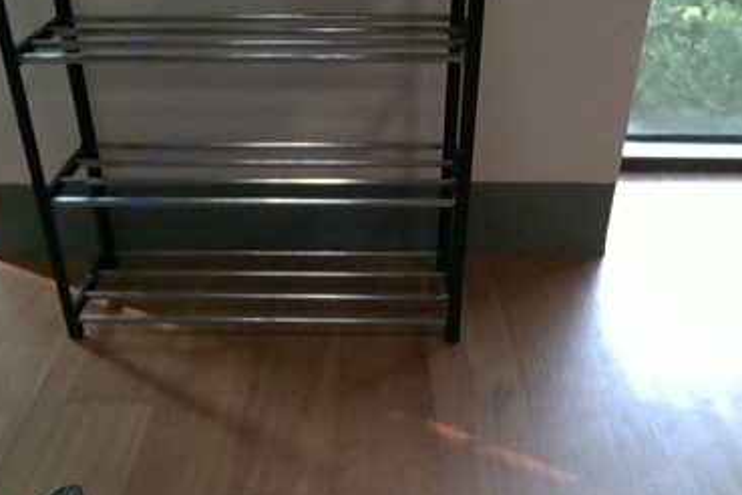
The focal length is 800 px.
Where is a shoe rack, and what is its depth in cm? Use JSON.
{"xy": [304, 286], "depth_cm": 116.4}
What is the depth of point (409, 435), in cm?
87.6
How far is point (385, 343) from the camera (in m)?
1.032
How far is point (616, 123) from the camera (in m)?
1.101
